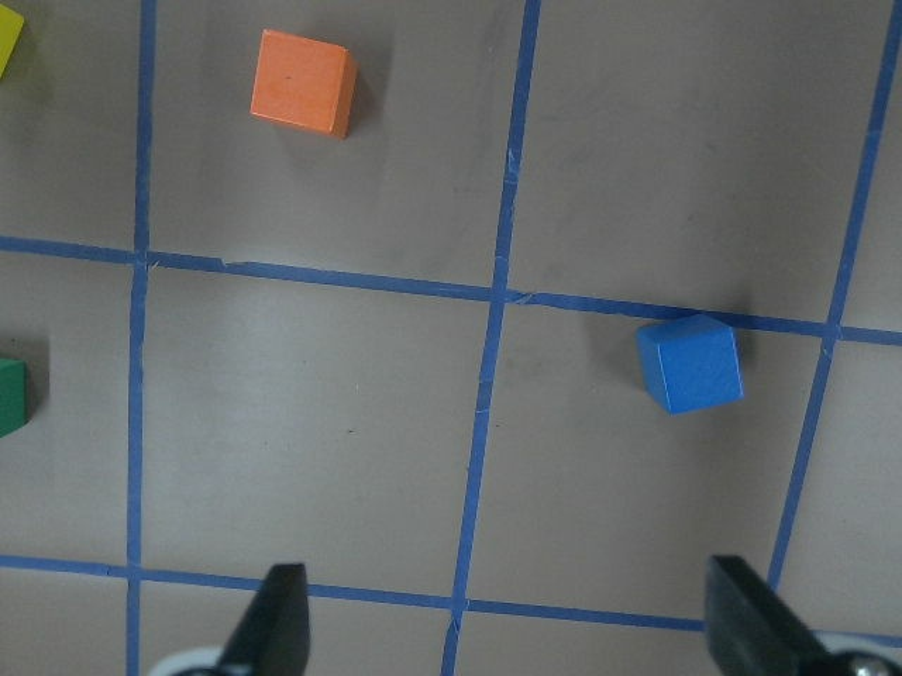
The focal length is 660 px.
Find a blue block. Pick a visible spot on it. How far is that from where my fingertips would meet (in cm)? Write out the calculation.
Where the fingertips would meet: at (502, 573), depth ≈ 16.0 cm
Blue block: at (688, 365), depth ≈ 41.4 cm
Forward = object depth - fingertip depth = 41.4 - 16.0 = 25.4 cm
Right of the fingertips ≈ 13.6 cm
Down from the fingertips ≈ -4.0 cm
Total distance = √(forward² + right² + down²) = √(25.4² + 13.6² + (-4.0)²) = 29.1 cm
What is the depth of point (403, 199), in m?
0.441
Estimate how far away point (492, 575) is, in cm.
49.6
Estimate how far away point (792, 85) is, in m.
0.430
